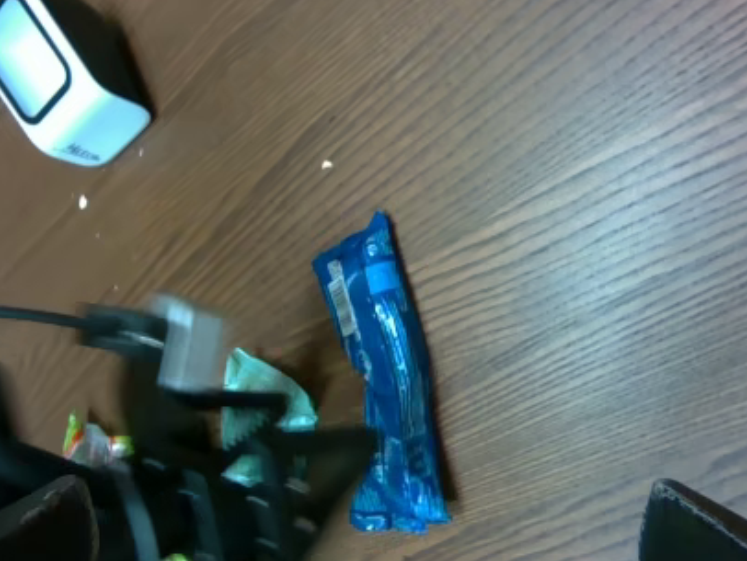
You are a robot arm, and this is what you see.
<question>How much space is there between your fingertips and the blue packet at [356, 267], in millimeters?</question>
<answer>283</answer>
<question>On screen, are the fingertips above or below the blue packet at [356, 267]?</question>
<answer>below</answer>
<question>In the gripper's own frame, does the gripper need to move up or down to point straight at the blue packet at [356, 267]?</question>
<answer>down</answer>
